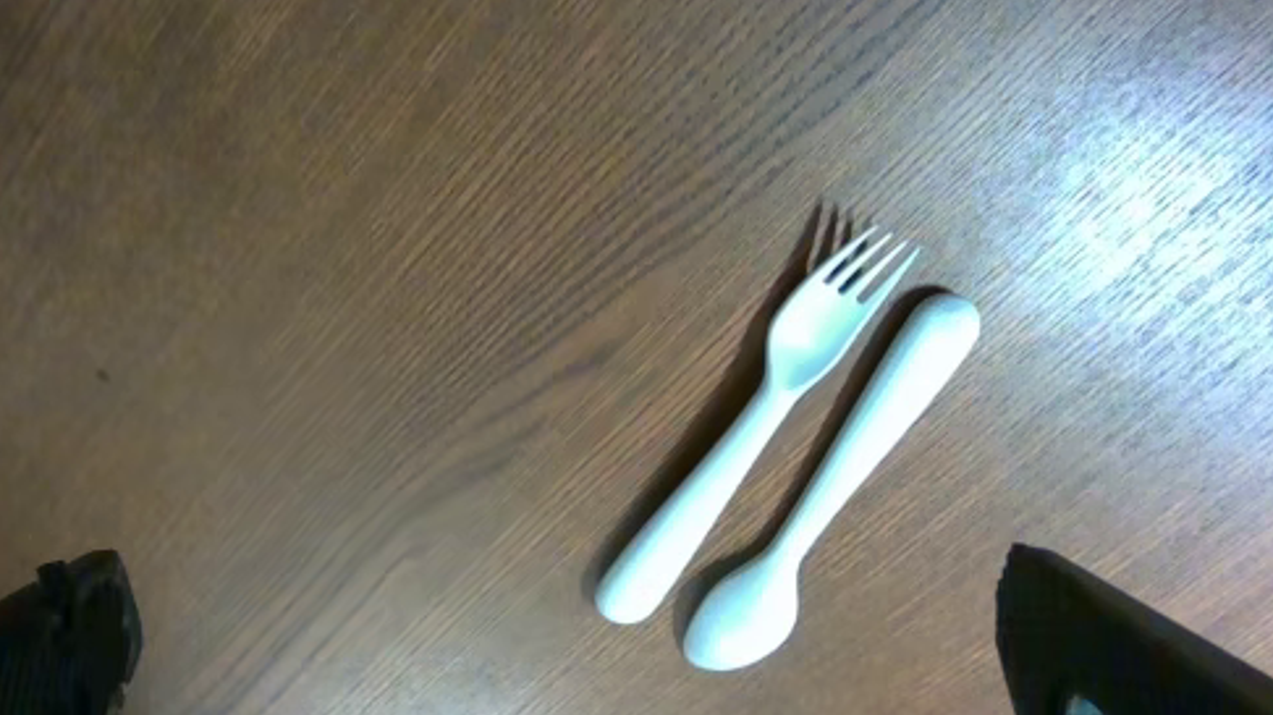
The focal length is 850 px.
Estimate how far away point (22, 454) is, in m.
0.28
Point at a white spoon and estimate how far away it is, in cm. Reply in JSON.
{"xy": [747, 608], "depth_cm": 29.1}
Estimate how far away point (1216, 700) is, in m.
0.06
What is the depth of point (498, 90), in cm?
23.7
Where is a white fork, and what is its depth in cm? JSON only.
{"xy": [823, 315], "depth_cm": 25.4}
